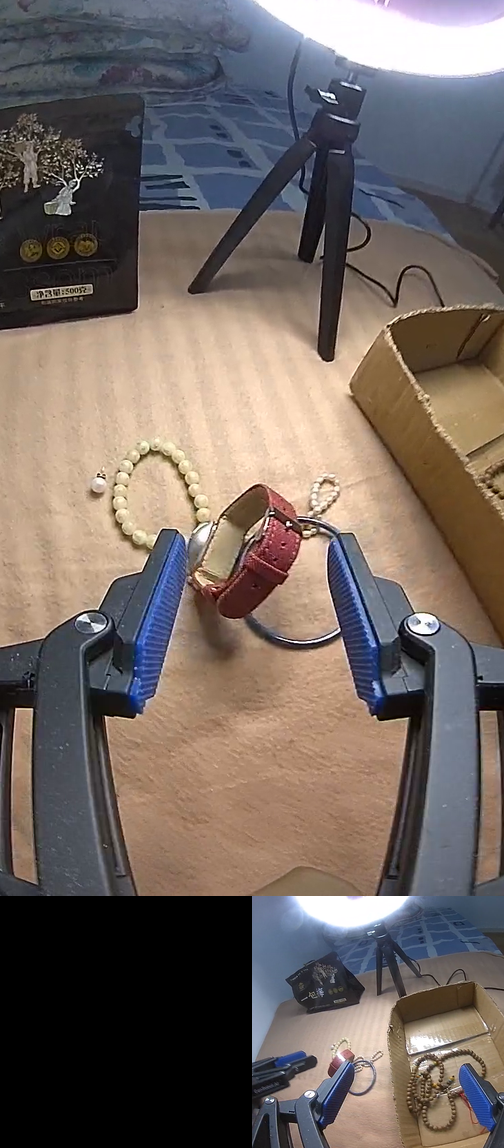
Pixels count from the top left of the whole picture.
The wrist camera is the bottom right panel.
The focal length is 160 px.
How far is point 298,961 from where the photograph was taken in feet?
2.673

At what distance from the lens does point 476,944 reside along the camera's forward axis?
447 mm

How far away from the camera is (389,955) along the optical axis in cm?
30.3

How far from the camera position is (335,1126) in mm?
233

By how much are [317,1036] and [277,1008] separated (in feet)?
1.455

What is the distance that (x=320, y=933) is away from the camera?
3.201ft

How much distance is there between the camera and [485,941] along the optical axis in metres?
0.439

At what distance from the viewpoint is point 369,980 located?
49.7 cm

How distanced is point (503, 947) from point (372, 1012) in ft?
4.195

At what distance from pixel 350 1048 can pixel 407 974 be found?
0.886 ft

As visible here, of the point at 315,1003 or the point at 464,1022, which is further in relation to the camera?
the point at 315,1003

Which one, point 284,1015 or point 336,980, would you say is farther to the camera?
point 284,1015

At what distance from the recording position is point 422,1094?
205mm

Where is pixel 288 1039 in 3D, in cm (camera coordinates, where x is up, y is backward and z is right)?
(-6.0, -48.1, -32.0)

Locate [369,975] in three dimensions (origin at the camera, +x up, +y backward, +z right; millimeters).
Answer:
(163, -523, -34)

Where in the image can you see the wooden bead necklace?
[429, 1087]

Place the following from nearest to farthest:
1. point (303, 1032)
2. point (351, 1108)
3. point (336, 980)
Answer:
point (351, 1108)
point (336, 980)
point (303, 1032)

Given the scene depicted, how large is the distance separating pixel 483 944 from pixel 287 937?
1.015m
